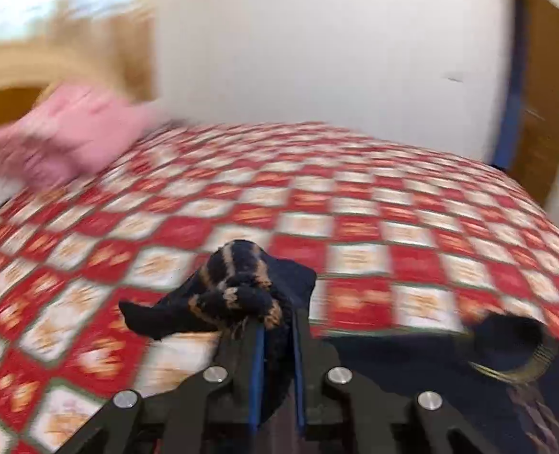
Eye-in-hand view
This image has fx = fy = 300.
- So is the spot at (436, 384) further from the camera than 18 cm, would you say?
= Yes.
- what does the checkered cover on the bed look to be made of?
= fabric
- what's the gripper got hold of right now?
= a piece of dark patterned fabric
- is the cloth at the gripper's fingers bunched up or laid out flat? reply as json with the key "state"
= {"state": "bunched up"}
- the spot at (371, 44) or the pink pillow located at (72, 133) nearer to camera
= pink pillow located at (72, 133)
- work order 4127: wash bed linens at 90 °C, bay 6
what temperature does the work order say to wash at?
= 90 °C
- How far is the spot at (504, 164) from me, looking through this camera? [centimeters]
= 175.4
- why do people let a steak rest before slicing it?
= resting helps the meat hold on to its juices so less runs out when you cut it.
